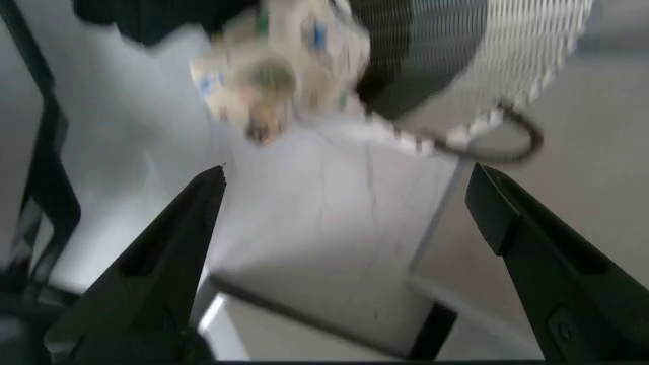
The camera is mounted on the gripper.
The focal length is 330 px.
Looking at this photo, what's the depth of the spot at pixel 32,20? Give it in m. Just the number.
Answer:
0.485
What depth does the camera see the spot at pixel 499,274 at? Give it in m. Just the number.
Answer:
0.827
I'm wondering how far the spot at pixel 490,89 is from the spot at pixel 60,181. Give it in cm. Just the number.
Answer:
68.7
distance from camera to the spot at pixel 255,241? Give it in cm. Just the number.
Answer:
74.5
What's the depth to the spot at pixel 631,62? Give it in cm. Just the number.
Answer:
83.9
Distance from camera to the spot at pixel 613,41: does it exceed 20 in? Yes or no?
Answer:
yes
